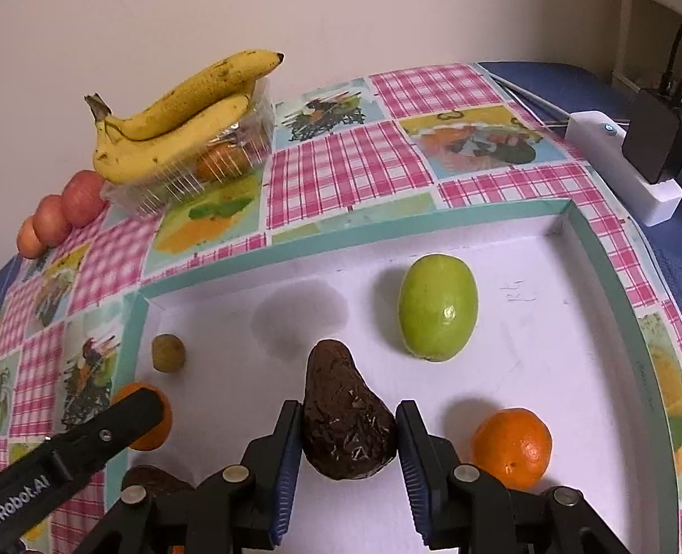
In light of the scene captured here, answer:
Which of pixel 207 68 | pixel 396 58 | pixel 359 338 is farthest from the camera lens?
pixel 396 58

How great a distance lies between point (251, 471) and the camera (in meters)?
0.071

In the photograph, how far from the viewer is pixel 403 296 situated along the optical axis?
15.2 cm

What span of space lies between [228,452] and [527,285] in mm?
190

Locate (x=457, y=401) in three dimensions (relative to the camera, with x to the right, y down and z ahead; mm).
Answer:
(55, 58, 147)

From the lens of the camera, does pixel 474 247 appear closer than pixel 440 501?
No

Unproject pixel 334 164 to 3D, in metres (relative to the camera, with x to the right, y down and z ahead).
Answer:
(-0.005, -0.092, 0.267)

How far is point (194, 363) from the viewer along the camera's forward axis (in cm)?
19.6

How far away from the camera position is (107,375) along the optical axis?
0.711ft

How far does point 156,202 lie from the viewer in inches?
12.05

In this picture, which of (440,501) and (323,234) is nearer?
(440,501)

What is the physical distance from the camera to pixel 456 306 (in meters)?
0.139

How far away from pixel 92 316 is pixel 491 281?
0.327 metres

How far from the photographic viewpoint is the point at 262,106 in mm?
277

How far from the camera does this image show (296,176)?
0.271 m

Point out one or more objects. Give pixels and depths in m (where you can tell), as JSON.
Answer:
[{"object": "dark avocado", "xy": [348, 422], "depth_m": 0.096}, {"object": "green fruit", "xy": [438, 306], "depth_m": 0.140}, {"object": "black adapter", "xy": [653, 137]}, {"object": "small brownish fruit", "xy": [168, 353], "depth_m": 0.183}]

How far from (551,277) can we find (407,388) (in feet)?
0.345

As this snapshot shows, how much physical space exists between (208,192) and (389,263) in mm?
201
